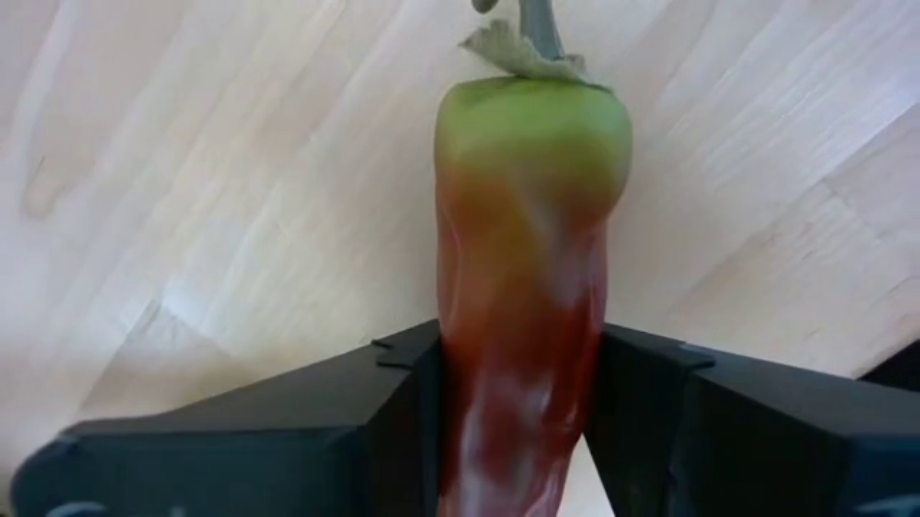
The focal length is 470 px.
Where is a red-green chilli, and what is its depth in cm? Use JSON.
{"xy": [525, 273], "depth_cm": 7.6}
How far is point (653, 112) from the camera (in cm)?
8.6
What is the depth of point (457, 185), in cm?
7.5
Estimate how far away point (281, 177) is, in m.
0.099
